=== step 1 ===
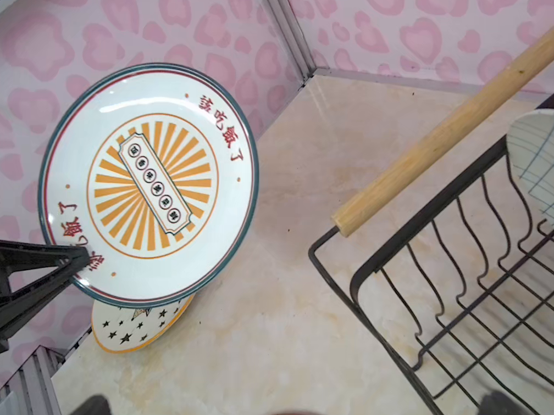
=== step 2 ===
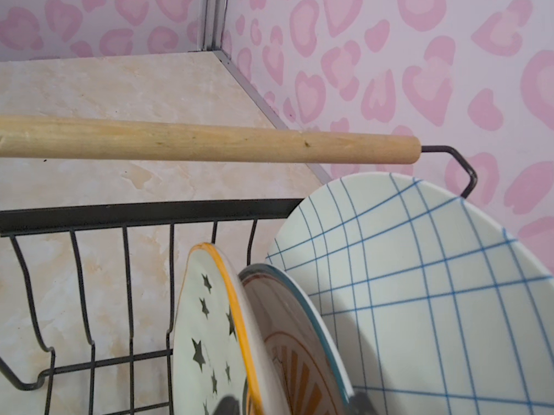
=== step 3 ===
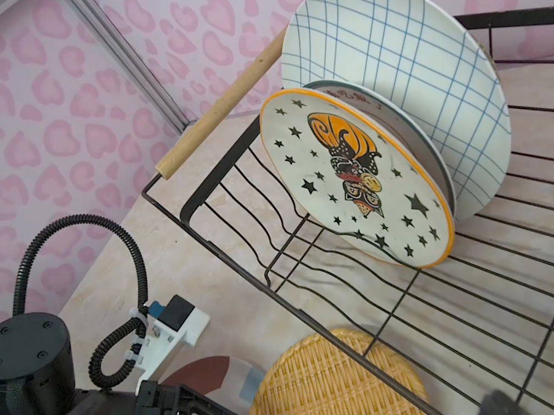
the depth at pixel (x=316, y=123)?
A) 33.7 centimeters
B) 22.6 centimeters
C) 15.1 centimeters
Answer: A)
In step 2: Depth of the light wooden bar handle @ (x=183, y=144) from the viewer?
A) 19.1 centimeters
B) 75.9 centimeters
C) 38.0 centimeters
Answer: A)
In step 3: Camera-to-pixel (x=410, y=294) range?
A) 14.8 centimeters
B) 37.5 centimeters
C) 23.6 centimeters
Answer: B)
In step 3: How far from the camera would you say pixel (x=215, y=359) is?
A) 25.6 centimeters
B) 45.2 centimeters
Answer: B)
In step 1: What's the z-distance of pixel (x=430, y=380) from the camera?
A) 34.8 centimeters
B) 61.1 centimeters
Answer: A)
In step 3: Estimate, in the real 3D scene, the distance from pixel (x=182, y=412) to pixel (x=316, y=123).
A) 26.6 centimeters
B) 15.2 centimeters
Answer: A)
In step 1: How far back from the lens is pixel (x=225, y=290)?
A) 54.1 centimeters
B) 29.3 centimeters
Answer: A)
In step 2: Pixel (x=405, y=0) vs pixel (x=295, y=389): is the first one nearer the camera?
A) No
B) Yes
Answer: A)
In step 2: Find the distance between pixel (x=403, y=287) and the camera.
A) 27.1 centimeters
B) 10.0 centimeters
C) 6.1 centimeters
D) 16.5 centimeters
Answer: D)
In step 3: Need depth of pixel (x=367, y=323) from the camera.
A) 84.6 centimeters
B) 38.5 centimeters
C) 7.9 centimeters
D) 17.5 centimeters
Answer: B)
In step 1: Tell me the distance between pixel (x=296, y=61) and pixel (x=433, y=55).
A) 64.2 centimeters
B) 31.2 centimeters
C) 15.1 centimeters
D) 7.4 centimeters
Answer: B)
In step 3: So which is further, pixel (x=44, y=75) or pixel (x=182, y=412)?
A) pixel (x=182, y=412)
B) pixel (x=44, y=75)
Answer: B)
